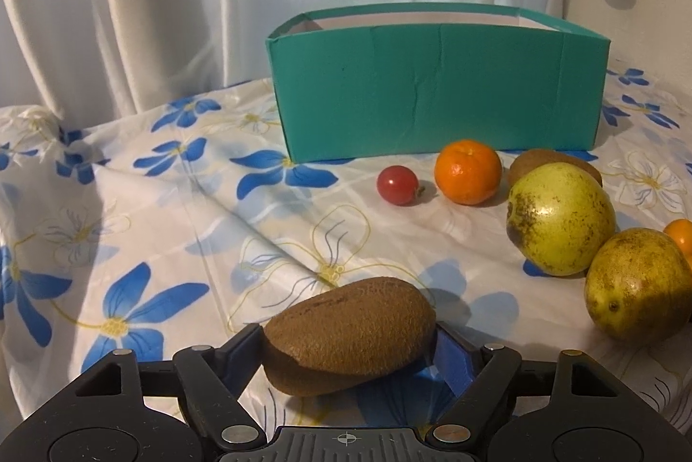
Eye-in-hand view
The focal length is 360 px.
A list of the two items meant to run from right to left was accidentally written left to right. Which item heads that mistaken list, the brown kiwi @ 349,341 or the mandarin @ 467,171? the brown kiwi
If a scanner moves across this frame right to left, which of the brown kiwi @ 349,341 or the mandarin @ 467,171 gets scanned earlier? the mandarin
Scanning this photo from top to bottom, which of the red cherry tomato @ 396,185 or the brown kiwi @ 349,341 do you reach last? the brown kiwi
